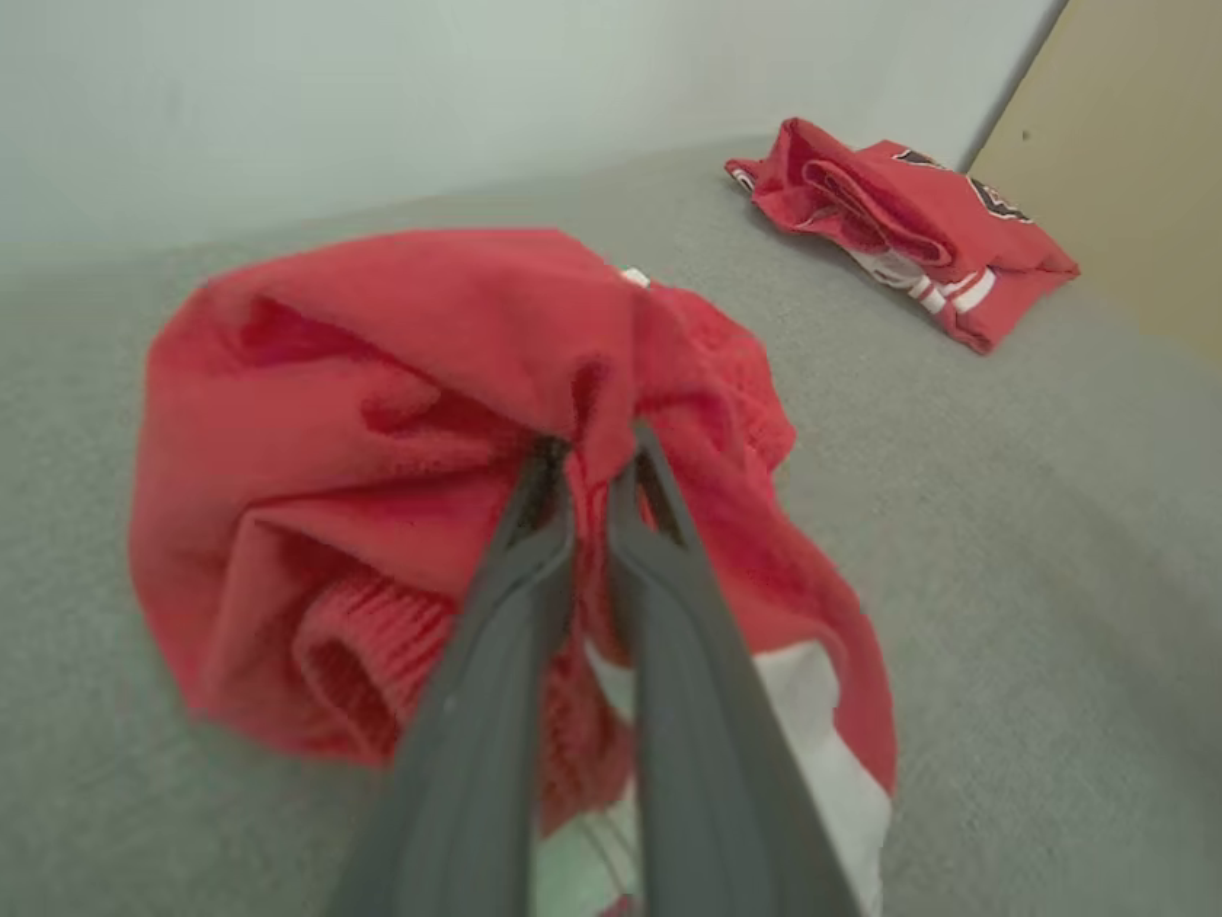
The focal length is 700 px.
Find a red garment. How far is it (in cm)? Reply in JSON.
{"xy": [925, 227], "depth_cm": 37.3}
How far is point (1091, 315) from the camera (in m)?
0.458
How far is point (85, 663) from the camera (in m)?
0.155
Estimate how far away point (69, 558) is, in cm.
17.1
